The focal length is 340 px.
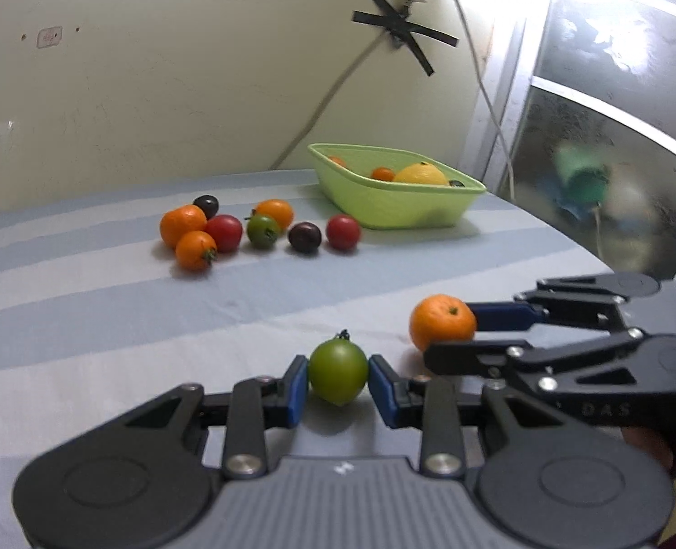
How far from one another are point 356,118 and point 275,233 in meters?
0.331

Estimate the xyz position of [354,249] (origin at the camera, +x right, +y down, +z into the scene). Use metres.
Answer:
(0.014, -0.021, 0.287)

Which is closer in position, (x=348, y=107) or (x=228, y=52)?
(x=228, y=52)

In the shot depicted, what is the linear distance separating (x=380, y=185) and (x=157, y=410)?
250 mm

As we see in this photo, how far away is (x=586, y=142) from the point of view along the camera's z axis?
468 millimetres

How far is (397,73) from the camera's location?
48.1 centimetres

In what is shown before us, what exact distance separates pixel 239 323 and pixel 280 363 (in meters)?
0.038

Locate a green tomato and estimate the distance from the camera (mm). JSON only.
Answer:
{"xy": [338, 372], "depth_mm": 137}

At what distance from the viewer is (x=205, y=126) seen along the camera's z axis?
1.267ft

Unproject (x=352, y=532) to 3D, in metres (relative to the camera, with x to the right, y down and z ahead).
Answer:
(0.002, 0.040, 0.041)

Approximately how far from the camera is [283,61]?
1.266ft

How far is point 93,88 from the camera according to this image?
0.273 meters

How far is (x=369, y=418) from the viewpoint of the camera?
0.503 feet

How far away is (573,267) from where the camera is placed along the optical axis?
343 millimetres

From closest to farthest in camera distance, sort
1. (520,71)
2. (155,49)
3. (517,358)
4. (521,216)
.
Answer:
(517,358)
(155,49)
(521,216)
(520,71)

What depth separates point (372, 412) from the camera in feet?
0.515

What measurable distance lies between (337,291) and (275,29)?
363 millimetres

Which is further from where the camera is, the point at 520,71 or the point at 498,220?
the point at 520,71
